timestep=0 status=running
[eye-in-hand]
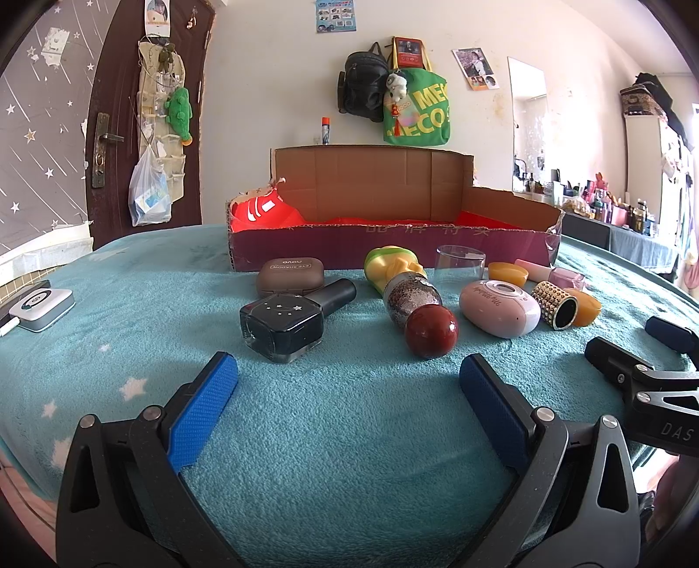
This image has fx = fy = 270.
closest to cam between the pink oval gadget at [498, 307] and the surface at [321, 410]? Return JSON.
{"answer": "surface at [321, 410]"}
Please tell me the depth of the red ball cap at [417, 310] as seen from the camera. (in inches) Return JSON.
{"answer_in": 4.8}
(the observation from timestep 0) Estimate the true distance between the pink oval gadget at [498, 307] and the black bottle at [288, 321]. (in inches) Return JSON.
{"answer_in": 4.3}
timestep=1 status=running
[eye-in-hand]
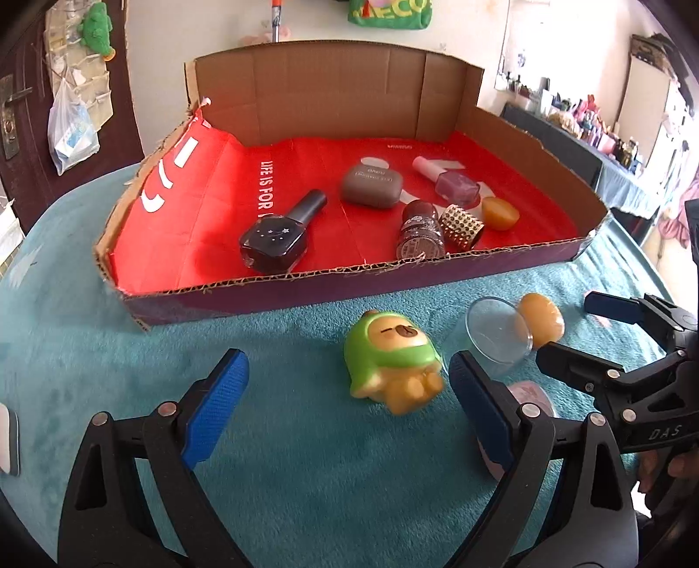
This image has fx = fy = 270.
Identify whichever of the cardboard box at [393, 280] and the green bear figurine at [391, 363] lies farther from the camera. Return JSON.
{"answer": "cardboard box"}
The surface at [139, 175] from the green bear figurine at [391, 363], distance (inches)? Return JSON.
{"answer_in": 7.3}
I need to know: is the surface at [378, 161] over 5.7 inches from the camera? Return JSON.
{"answer": true}
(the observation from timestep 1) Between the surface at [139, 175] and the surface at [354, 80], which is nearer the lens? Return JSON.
{"answer": "surface at [139, 175]"}
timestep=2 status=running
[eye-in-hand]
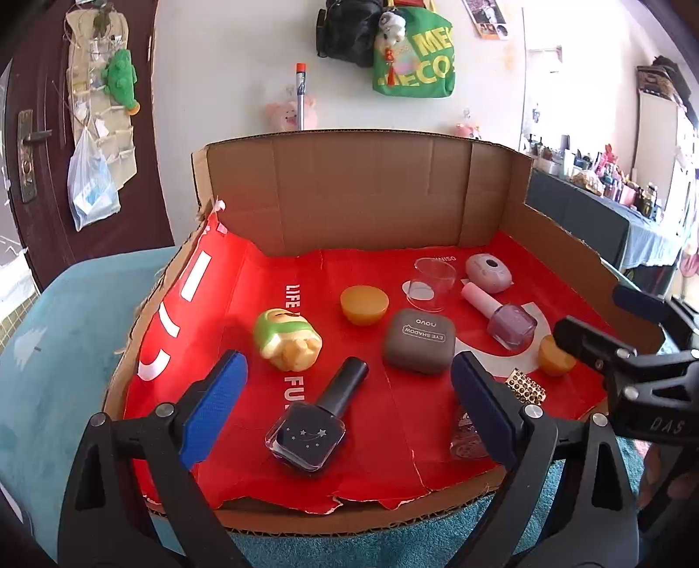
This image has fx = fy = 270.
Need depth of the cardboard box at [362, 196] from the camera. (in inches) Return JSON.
{"answer_in": 10.8}
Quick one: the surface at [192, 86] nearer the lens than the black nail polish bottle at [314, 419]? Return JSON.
{"answer": false}
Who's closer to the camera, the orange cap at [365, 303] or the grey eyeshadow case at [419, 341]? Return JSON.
{"answer": "grey eyeshadow case"}
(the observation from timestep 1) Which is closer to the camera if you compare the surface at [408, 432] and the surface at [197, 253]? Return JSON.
{"answer": "surface at [408, 432]"}
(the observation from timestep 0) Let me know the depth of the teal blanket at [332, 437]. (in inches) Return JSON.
{"answer_in": 3.1}
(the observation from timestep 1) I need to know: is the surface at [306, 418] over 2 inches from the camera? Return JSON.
{"answer": true}
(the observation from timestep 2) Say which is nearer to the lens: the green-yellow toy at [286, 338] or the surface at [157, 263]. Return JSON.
{"answer": "green-yellow toy at [286, 338]"}
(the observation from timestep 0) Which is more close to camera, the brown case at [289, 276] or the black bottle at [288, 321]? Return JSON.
{"answer": "black bottle"}
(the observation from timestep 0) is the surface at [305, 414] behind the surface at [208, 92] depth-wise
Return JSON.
{"answer": false}
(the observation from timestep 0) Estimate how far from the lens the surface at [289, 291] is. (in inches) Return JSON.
{"answer_in": 7.0}
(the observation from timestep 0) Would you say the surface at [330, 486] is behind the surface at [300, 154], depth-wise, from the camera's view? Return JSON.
{"answer": false}
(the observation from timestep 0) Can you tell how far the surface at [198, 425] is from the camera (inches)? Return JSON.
{"answer_in": 2.7}
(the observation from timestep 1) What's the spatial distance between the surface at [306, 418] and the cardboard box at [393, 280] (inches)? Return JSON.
{"answer_in": 3.2}
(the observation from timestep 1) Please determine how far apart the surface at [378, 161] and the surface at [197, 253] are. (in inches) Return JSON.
{"answer_in": 8.5}
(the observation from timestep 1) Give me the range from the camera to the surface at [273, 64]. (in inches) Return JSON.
{"answer_in": 8.9}
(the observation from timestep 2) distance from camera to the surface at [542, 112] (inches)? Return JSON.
{"answer_in": 36.1}
